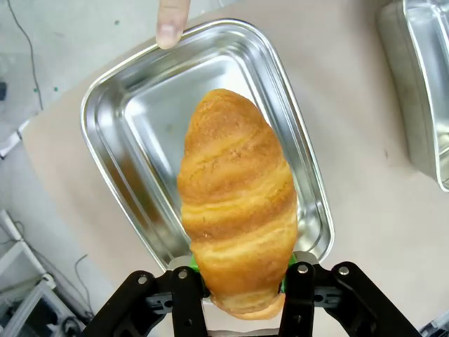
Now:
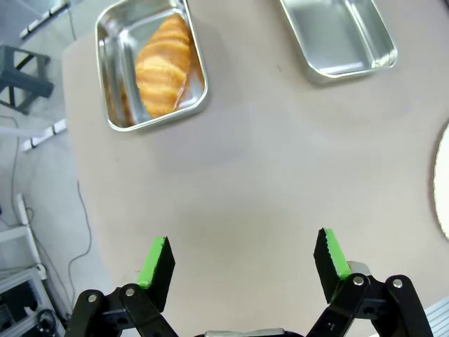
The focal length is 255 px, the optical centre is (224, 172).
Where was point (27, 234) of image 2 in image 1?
[24, 248]
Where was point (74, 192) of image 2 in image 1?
hidden
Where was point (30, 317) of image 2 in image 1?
[56, 333]
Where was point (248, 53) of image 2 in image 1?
[351, 133]
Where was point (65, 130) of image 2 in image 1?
hidden
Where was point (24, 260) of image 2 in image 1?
[28, 274]
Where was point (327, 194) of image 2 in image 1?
[403, 265]
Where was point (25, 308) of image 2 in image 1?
[48, 325]
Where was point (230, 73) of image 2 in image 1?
[328, 168]
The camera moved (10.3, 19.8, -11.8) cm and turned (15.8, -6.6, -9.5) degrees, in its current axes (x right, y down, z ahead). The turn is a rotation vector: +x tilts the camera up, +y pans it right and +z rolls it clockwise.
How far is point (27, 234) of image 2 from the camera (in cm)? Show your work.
In image 1: (24, 248)
Lens distortion: too large to triangulate
Estimated depth ≈ 134.2 cm
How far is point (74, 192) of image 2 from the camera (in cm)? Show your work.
In image 1: hidden, so can't triangulate
Estimated depth ≈ 130.8 cm
